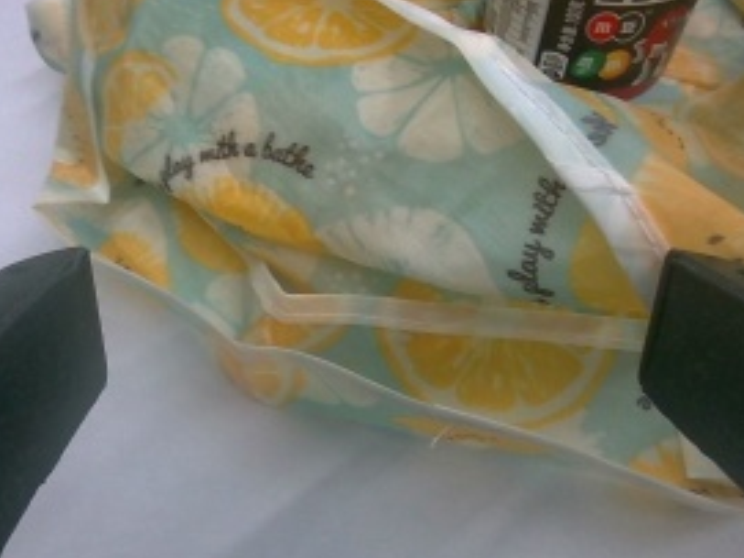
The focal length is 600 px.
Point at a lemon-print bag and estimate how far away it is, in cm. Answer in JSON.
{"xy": [402, 213], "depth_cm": 11.8}
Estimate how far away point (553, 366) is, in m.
0.134
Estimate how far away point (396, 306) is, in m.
0.131
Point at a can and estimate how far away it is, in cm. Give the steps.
Position in the image: (588, 15)
Opposite edges: (487, 30), (682, 30)
Size in the image = 682 - 487 = 195 px
True size ≈ 6.0 cm
Distance from the camera = focal length · true size / size in the image = 600 · 6.0 / 195 = 18.5 cm
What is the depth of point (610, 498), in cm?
12.7
